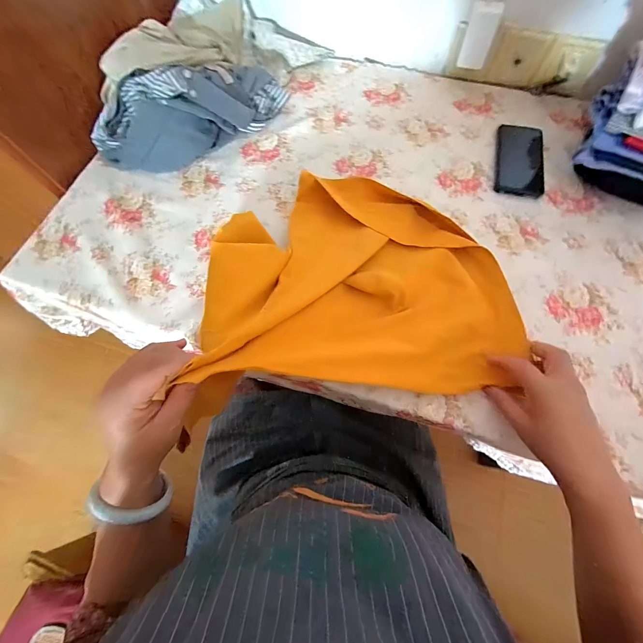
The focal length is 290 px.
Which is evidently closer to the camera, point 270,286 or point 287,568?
point 287,568

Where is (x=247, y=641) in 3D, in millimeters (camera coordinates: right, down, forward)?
(-46, 201, 181)

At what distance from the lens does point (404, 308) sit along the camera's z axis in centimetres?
40.5

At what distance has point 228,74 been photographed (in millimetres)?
510

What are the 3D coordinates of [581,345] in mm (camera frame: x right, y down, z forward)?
(354, 33, 393)

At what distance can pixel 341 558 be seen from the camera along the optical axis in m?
0.238

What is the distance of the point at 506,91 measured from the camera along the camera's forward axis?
59.6cm

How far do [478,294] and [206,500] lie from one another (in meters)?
0.540

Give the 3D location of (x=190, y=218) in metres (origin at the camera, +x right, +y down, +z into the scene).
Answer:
(-0.224, -0.176, 0.494)

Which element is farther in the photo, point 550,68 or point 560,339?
point 550,68

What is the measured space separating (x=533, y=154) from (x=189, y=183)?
0.610 metres

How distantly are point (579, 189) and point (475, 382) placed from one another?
403mm

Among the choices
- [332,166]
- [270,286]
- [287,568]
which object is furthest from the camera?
[332,166]

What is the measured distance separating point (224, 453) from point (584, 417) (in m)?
0.535

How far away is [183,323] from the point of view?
431 millimetres

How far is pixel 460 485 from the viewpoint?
1.006 metres

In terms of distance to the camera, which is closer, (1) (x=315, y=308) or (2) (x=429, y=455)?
(1) (x=315, y=308)

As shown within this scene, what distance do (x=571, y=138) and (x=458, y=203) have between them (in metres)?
0.284

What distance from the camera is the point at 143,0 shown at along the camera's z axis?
56.6 cm

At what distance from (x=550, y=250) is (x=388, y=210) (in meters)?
0.259

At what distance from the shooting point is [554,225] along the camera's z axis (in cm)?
46.2

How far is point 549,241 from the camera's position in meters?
0.454

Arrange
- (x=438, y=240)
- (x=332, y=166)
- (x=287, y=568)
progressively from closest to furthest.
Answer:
(x=287, y=568), (x=438, y=240), (x=332, y=166)
